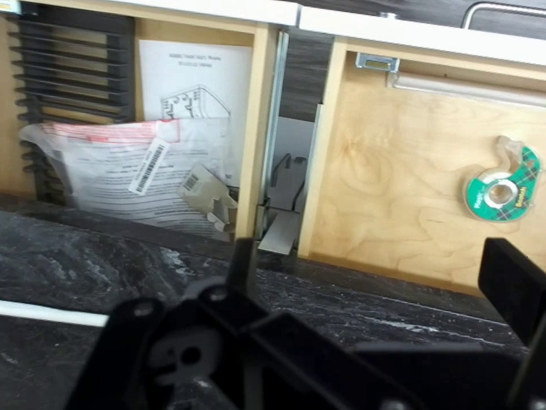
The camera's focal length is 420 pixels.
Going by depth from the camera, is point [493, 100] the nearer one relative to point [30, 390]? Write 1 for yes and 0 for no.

1

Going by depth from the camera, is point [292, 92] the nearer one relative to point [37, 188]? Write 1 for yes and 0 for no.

1

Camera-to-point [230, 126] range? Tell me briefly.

Depth: 21.0 inches.

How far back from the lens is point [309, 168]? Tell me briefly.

Approximately 19.7 inches.

